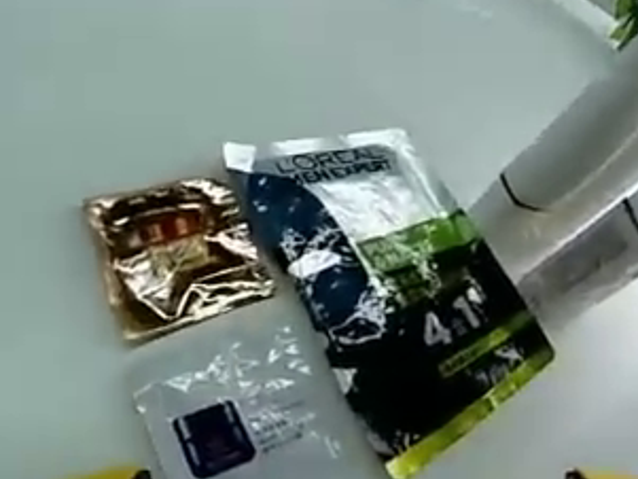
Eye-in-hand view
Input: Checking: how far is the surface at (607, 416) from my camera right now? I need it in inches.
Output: The surface at (607, 416) sits about 7.9 in away.
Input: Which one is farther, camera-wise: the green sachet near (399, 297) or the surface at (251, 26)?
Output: It's the surface at (251, 26).
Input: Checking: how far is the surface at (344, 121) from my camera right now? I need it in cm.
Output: 25.0 cm or so.
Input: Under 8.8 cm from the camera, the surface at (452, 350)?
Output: no
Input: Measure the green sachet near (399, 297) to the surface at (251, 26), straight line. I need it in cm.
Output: It's about 20.5 cm.
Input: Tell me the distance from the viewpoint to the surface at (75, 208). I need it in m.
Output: 0.162 m, roughly.
